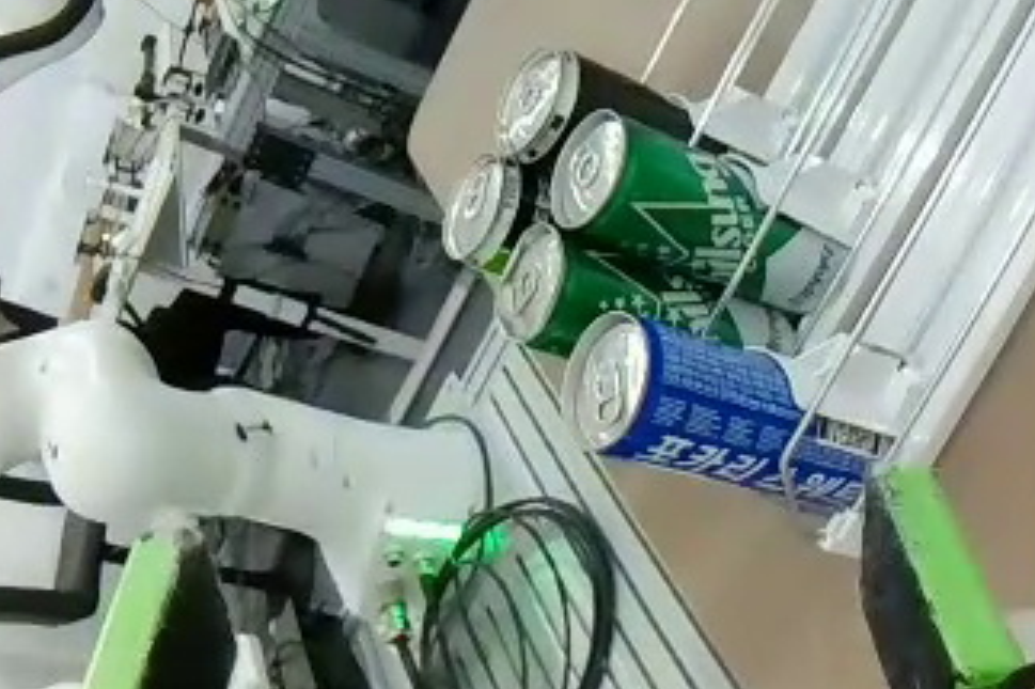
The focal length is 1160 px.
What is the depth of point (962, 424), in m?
0.451
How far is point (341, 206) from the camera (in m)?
3.451
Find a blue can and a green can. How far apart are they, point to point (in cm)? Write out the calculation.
Blue can: at (661, 395), depth ≈ 39.6 cm
Green can: at (645, 197), depth ≈ 45.9 cm
Difference in the image plane ≈ 6.9 cm
Depth difference = 45.9 − 39.6 = 6.3 cm
Straight-line distance = √(difference in the image plane² + depth difference²) = √(6.9² + 6.3²) = 9.3 cm
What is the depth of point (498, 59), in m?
0.964
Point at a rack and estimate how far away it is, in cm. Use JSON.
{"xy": [937, 116], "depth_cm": 50.8}
